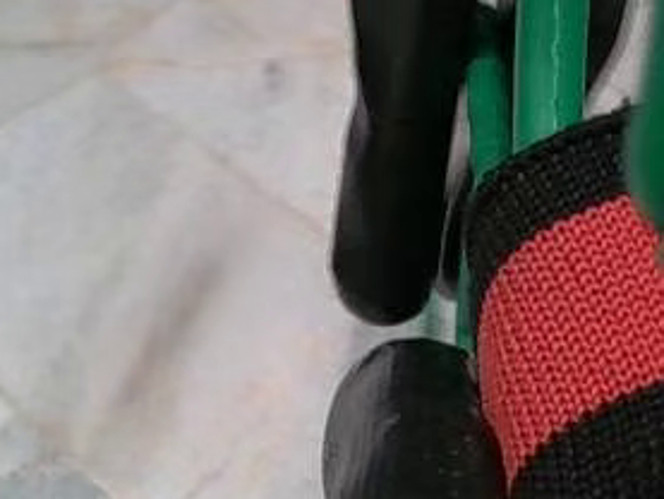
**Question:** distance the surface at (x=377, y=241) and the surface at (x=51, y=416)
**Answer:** ~863 millimeters.

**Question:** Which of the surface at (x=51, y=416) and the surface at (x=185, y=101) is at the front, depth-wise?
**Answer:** The surface at (x=51, y=416).

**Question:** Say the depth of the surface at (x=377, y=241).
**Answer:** ~143 millimeters.

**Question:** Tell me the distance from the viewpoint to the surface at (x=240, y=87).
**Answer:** ~1107 millimeters.

